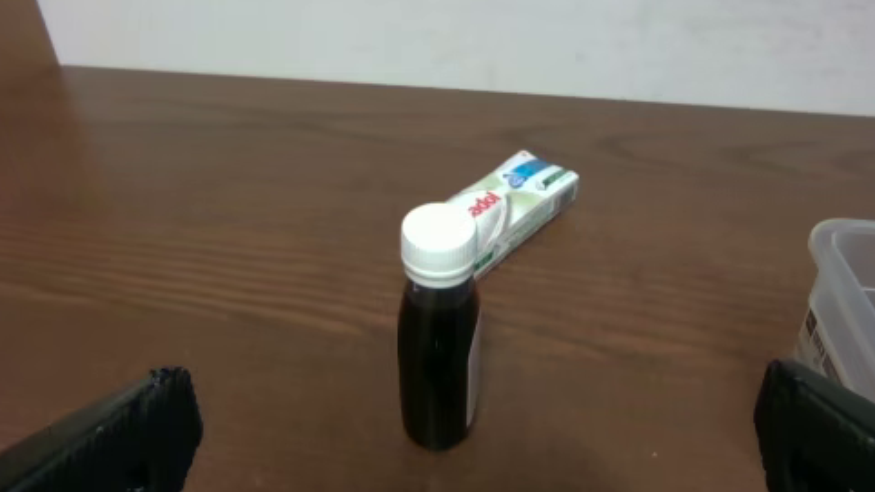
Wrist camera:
### Hey, quick question: would the white cap at pixel (436,226) be narrow enough for the gripper if the fingers open to 1.2 cm? True or false?
False.

### In camera-relative terms, what left/right, up/down and forward/back movement carries the dark bottle at pixel (442,298) to the position of the white cap at pixel (436,226)? Use centimeters.
Left 0.2 cm, up 2.9 cm, back 0.2 cm.

### Is the dark bottle at pixel (442,298) slimmer than 5 cm? True or false?
True.

